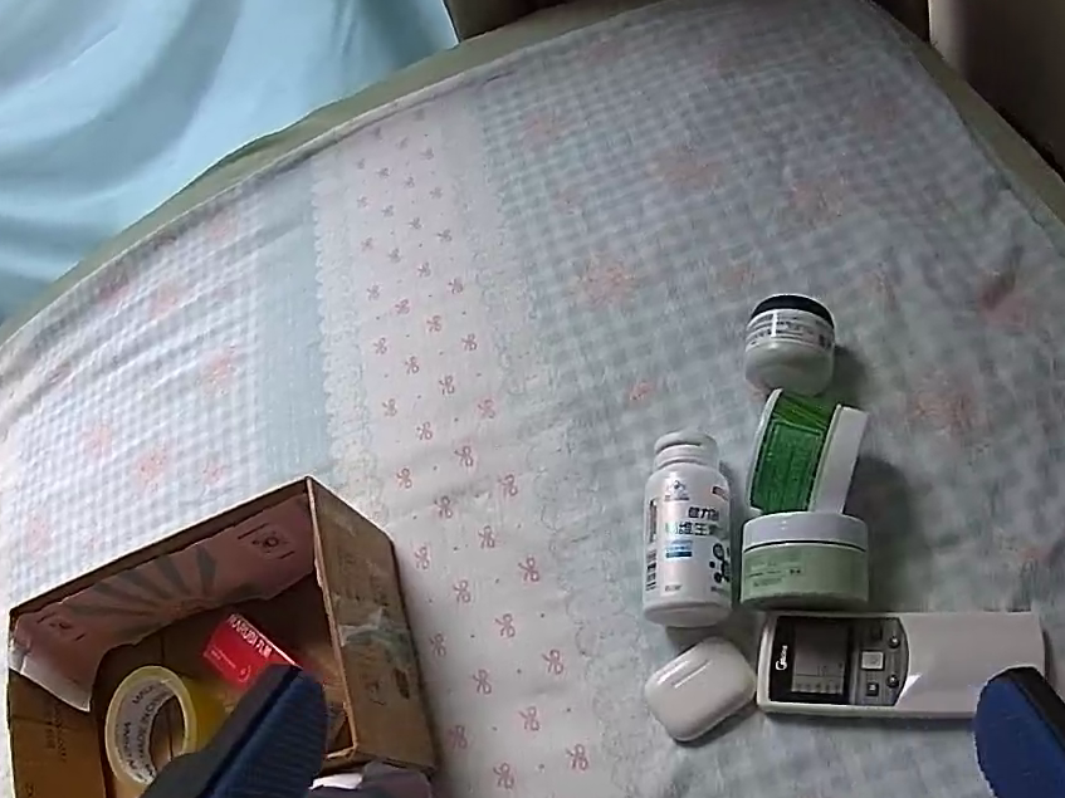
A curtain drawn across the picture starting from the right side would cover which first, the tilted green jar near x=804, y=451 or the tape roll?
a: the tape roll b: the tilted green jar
b
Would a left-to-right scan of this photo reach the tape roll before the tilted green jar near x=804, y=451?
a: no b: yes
b
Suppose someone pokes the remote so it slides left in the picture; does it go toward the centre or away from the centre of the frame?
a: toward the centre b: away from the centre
a
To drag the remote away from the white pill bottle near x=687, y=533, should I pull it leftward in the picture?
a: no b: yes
a
